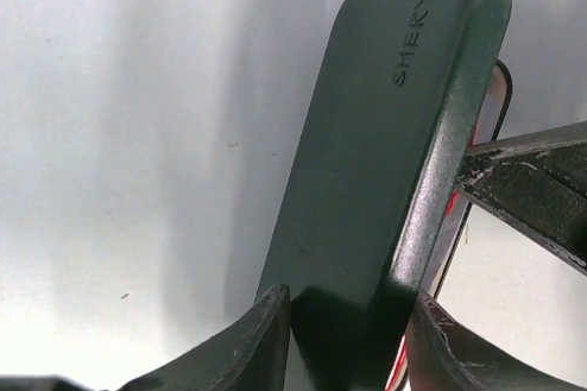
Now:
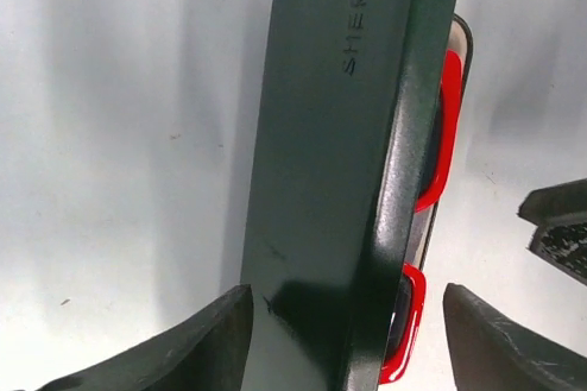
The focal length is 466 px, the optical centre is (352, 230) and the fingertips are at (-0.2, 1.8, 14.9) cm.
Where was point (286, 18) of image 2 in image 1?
[345, 36]
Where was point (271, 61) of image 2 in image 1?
[327, 75]
